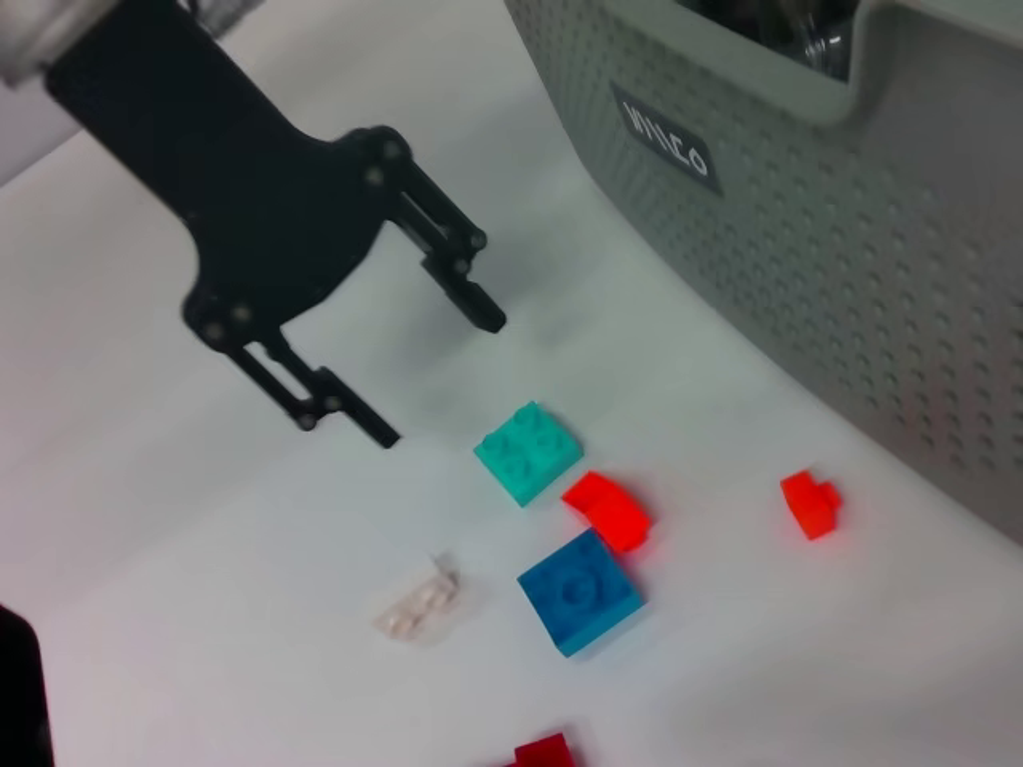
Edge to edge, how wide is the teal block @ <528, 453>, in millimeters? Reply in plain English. To fit around the teal block @ <528, 453>, the fingers should spread 32 mm.
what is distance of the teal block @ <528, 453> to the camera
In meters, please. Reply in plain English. The camera sees the teal block @ <528, 453> at a depth of 0.369 m.
